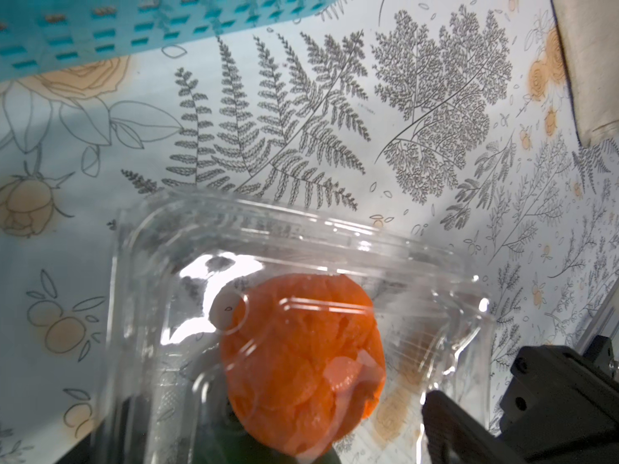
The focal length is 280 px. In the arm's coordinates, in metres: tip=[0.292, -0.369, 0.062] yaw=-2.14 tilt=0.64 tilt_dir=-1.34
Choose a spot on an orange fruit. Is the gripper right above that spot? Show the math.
Orange fruit: at (302, 350)
Where the gripper would land: (283, 404)
Gap right in the picture ≈ 0.008 m
Gap up in the picture ≈ 0.016 m
Picture right, in the arm's axes = (cos(yaw), sin(yaw)) = (cos(-2.14), sin(-2.14)) = (-0.539, -0.842)
Picture up, in the arm's axes = (-sin(yaw), cos(yaw)) = (0.842, -0.539)
Move = gap right × picture right + gap up × picture up = 0.008 × (-0.539, -0.842) + 0.016 × (0.842, -0.539) = (0.009, -0.015) m
Target = tip + move = (0.292, -0.369) + (0.009, -0.015) = (0.301, -0.384) m
Distance to move = √(0.009² + (-0.015)²) = 0.017 m
Lined up (within 0.02 m)? 0.017 < 0.02, so yes
